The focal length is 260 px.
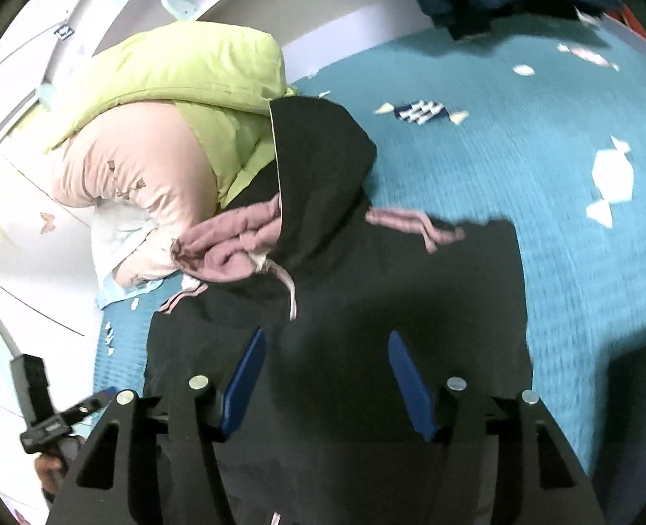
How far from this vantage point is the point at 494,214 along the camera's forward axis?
0.275 meters

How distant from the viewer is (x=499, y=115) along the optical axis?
0.319m

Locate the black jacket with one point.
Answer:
(432, 287)

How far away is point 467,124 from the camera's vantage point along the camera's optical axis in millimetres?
348

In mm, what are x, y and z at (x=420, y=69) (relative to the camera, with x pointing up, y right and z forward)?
(459, 229, 472)

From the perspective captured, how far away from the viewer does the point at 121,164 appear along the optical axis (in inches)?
14.80

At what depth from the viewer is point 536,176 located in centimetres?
25.5

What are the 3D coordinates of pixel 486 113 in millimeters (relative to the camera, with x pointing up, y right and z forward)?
(254, 276, 334)

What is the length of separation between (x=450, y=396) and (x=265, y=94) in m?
0.559

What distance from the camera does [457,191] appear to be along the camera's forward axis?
0.316 meters

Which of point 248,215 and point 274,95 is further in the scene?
point 274,95

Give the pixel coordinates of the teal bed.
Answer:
[582, 287]

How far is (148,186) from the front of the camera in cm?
39.9

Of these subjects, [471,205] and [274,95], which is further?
[274,95]

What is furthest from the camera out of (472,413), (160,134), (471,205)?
(160,134)

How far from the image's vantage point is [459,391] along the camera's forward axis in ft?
0.233

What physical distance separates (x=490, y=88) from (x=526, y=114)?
10.5cm

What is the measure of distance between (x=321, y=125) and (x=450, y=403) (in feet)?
0.995

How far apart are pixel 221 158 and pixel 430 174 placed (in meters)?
0.371
